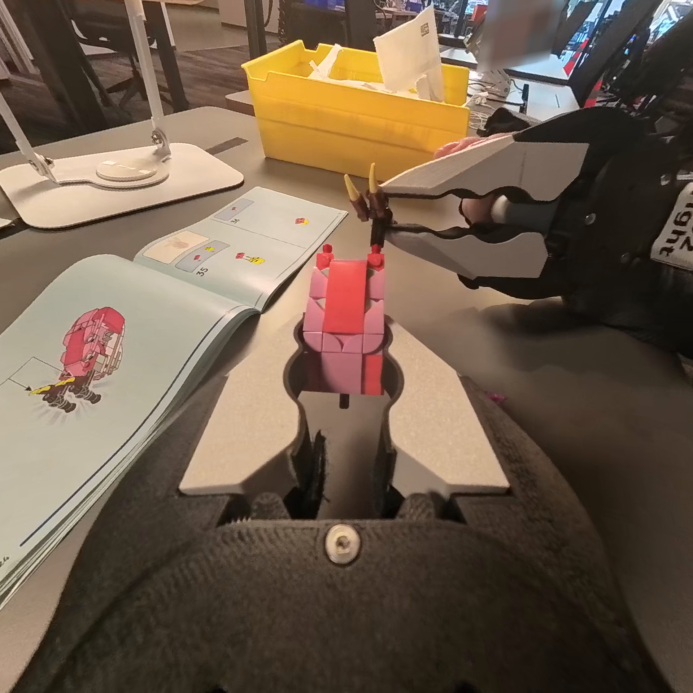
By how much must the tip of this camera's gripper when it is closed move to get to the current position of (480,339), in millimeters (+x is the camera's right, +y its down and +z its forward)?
(110, 10, 87)

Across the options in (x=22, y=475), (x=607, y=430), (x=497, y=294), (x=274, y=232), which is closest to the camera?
(x=22, y=475)

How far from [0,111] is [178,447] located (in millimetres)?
409

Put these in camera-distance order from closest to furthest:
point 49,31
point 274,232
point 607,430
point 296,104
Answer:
1. point 607,430
2. point 274,232
3. point 296,104
4. point 49,31

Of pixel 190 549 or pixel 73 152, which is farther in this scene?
pixel 73 152

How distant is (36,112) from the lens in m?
2.261

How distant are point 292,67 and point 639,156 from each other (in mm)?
528

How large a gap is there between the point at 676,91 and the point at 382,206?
201.64 inches

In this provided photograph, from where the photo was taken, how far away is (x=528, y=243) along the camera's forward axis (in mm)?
157

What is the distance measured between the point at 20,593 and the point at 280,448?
145 millimetres

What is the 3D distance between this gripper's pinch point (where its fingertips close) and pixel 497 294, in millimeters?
198

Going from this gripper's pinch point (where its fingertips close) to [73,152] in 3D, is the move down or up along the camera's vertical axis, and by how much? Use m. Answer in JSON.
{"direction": "up", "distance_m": 0.237}

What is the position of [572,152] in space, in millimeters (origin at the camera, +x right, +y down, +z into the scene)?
(107, -93, 138)

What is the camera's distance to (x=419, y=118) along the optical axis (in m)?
0.346

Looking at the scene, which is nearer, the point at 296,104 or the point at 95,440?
the point at 95,440

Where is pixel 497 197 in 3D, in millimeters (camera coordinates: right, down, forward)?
(100, -99, 192)

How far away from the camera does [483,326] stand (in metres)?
0.250

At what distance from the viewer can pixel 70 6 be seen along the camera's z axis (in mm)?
2055

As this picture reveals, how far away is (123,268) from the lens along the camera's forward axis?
216 mm

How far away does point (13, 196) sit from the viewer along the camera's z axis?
11.50 inches

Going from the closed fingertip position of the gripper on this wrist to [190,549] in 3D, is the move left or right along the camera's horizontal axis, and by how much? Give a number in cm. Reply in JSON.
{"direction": "left", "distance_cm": 2.7}

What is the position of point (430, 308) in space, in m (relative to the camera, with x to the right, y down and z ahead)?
(0.074, -0.034, 0.258)

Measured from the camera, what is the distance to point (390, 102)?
1.114 ft

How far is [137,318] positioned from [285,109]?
346 mm

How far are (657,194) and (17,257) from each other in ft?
1.466

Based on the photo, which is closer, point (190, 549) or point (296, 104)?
point (190, 549)

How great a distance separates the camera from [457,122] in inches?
13.35
